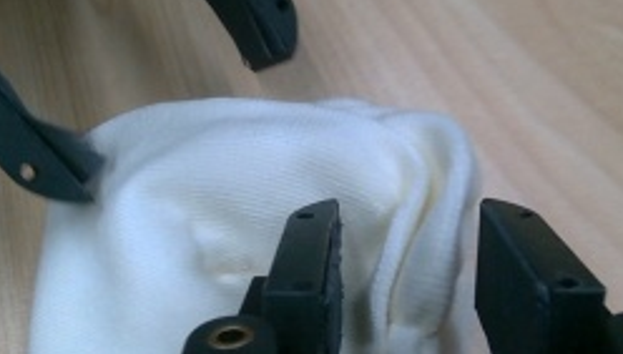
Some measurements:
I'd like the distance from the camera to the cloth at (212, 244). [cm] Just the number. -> 9.2
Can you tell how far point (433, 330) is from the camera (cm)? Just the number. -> 9.2
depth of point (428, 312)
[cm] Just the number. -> 9.0
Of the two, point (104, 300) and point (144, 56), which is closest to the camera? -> point (104, 300)
